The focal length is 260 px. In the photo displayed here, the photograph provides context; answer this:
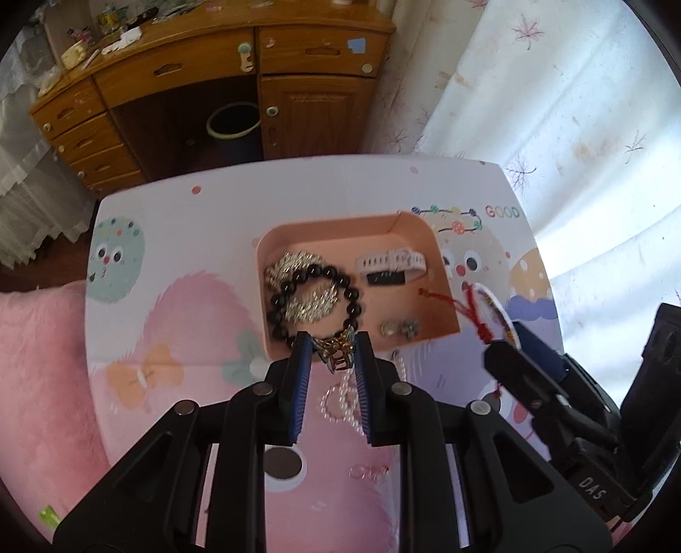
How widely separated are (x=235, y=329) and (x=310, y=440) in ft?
0.446

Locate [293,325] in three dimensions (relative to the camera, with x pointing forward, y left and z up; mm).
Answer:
(243, 38, -54)

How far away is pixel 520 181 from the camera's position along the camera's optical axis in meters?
0.352

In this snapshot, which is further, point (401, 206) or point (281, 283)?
point (401, 206)

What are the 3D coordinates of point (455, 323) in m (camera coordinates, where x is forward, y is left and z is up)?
(0.229, -0.117, -0.054)

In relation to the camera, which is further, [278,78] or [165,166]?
[165,166]

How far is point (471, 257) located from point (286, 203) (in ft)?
0.804

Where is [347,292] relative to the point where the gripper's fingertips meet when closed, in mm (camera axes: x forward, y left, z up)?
(128, -13, 10)

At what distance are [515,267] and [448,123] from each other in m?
0.288

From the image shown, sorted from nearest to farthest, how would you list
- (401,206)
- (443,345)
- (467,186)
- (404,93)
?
(443,345) < (401,206) < (467,186) < (404,93)

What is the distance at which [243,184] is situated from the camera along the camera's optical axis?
300 millimetres

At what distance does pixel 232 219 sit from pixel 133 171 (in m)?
0.864

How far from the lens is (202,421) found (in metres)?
0.065

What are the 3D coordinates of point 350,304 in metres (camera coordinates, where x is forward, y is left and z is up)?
(0.258, -0.016, -0.037)

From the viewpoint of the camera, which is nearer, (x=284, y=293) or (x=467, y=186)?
(x=284, y=293)

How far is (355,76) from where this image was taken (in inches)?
23.64

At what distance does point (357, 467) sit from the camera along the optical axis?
213 millimetres

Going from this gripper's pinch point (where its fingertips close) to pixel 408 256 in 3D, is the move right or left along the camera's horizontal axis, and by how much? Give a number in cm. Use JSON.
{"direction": "right", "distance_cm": 6.8}

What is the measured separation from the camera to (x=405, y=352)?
260 mm

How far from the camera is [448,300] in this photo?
239 mm

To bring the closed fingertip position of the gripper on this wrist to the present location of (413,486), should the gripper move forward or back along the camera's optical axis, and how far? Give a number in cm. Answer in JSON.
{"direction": "back", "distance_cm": 9.0}

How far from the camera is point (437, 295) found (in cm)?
25.6

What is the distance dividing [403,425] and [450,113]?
1.627 feet

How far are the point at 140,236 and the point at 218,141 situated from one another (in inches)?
31.08

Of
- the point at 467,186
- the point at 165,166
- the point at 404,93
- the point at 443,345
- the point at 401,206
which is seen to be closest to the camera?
the point at 443,345

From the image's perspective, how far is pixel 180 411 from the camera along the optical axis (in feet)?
0.201

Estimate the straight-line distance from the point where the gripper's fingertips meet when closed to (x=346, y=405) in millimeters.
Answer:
144
